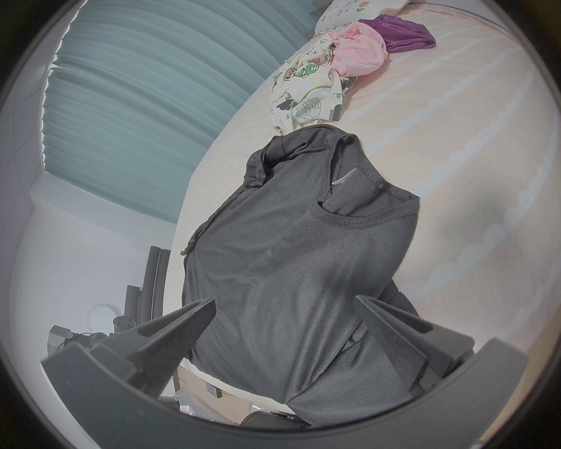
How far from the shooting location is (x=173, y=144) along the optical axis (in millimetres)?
1298

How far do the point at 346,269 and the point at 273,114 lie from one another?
31.1 cm

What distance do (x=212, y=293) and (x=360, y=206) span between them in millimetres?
325

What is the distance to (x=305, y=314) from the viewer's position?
0.143m

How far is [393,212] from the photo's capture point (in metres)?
0.121

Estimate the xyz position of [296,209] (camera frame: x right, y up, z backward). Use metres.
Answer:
(0.022, 0.022, -0.208)

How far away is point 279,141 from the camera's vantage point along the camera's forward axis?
9.22 inches

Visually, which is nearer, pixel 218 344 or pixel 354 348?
pixel 354 348

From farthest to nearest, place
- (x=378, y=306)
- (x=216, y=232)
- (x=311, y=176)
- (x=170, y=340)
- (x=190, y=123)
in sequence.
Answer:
(x=190, y=123) → (x=216, y=232) → (x=311, y=176) → (x=378, y=306) → (x=170, y=340)

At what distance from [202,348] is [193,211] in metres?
0.600

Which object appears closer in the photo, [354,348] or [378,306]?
[378,306]

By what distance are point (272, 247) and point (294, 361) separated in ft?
0.468

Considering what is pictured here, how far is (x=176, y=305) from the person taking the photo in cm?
49.1

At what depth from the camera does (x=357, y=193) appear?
0.132 metres

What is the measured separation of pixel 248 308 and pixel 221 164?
0.580 meters

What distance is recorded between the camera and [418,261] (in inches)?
3.83

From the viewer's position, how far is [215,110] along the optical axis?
1.164 m

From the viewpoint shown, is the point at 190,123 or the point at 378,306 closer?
the point at 378,306

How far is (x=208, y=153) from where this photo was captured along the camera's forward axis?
3.457 feet

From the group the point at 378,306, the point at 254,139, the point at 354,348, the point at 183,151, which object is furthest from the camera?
the point at 183,151

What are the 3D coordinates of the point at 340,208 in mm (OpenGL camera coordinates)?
(63, 17, -151)

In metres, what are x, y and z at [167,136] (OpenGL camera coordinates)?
(-1.163, 0.914, -1.204)
